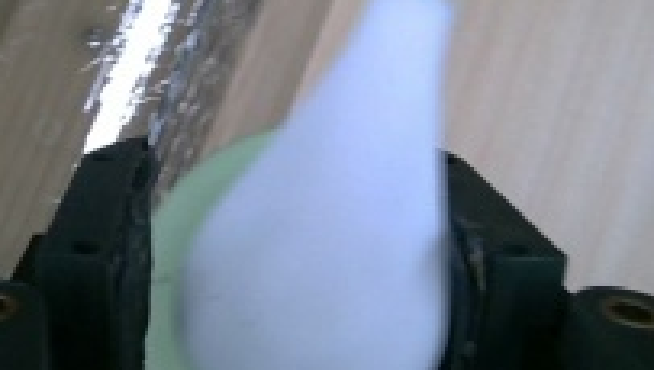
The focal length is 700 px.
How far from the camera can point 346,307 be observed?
0.087 meters

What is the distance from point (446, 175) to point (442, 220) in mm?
11

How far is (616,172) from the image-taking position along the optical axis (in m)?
0.336

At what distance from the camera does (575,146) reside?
33.8cm

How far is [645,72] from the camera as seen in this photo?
13.57 inches

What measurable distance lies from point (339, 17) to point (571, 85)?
111 millimetres

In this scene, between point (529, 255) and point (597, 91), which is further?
point (597, 91)

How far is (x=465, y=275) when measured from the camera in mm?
84

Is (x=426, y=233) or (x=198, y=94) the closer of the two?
(x=426, y=233)

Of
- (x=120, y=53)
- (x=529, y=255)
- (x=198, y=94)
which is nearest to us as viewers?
(x=529, y=255)

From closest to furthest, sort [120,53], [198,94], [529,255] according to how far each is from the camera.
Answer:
[529,255], [198,94], [120,53]

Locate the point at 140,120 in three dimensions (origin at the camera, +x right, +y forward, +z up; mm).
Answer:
(-93, 337, 32)

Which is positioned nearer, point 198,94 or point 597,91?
point 198,94

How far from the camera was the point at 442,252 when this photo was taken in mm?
89

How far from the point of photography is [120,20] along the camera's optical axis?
346 mm

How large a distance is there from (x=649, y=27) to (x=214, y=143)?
20.9cm

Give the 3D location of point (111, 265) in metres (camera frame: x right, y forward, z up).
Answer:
(-0.023, 0.073, -0.009)

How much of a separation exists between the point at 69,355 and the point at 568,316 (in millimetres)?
53

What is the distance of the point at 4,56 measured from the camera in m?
0.341

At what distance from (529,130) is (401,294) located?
268 mm

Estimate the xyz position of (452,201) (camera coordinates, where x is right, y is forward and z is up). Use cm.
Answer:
(1.6, 9.4, -0.2)

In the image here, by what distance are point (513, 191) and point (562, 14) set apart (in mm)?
89

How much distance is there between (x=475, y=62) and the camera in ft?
1.133
